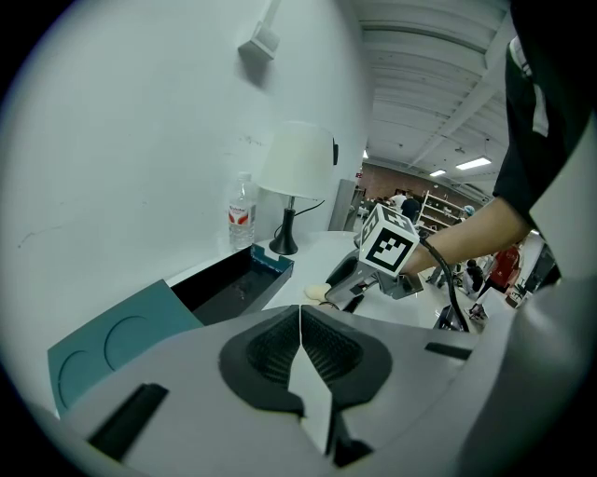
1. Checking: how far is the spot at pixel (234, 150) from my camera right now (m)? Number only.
0.292
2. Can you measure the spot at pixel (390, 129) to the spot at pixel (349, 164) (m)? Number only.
2.697
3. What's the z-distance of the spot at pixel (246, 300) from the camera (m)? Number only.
0.265
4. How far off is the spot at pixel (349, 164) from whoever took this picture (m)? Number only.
1.165
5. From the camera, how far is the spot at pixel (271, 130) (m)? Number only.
0.354
